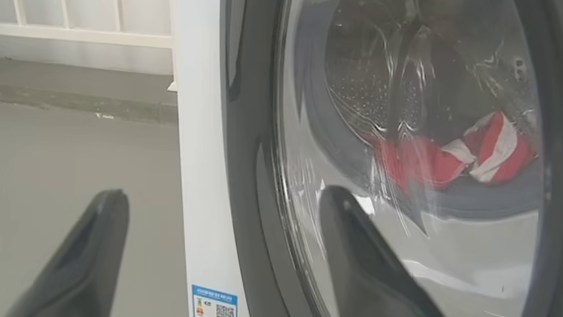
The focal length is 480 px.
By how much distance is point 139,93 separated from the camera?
143.7cm

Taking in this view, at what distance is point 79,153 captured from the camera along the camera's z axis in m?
1.287

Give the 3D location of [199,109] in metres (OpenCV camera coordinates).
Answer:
(-0.092, -0.055, 0.535)

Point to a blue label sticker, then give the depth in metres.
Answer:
(214,316), 0.675 metres

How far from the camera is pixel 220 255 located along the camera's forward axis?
0.621 m

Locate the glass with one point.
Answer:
[449,157]

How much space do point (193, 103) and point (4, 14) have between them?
1.306m

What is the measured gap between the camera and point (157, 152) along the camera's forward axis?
1.320 metres

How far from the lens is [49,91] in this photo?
1.442 meters

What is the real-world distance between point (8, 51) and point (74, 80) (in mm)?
324

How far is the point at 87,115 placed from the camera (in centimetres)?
150.1

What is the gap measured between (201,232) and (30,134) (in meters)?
1.014

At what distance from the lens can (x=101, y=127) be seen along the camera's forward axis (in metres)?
1.425

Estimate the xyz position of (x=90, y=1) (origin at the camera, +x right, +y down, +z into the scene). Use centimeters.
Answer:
(-58.5, -48.3, 141.6)

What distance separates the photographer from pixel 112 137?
4.538ft

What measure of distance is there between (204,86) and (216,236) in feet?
0.654
